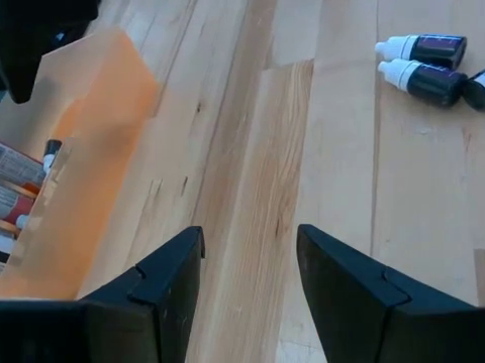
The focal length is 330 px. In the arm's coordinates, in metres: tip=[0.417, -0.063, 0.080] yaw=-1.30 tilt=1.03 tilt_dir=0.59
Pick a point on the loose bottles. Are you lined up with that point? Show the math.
Loose bottles: pixel (428, 70)
Where the gripper would land if lowered straight down: (316, 302)
Offset right in the picture ~ 0.088 m
Offset up in the picture ~ 0.107 m
Picture right, in the arm's axes = (cos(yaw), sin(yaw)) = (cos(-1.30), sin(-1.30)) = (0.267, -0.964)
Picture up, in the arm's axes = (-sin(yaw), cos(yaw)) = (0.964, 0.267)
Move = offset right * picture right + offset up * picture up = 0.088 * (0.267, -0.964) + 0.107 * (0.964, 0.267) = (0.127, -0.056) m
Target = tip + move = (0.417, -0.063) + (0.127, -0.056) = (0.544, -0.119) m
Length of the move = sqrt(0.127**2 + (-0.056)**2) = 0.139 m
Lined up (within 0.02 m)? 0.139 >= 0.02, so no
